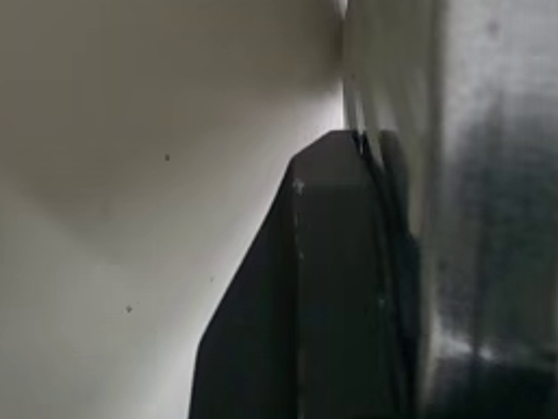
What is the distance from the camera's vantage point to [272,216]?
7.7 cm

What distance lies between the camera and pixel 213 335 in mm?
68

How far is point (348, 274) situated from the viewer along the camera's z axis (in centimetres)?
6.8

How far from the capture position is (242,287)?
71 millimetres

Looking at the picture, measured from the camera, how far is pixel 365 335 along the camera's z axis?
6.4 centimetres
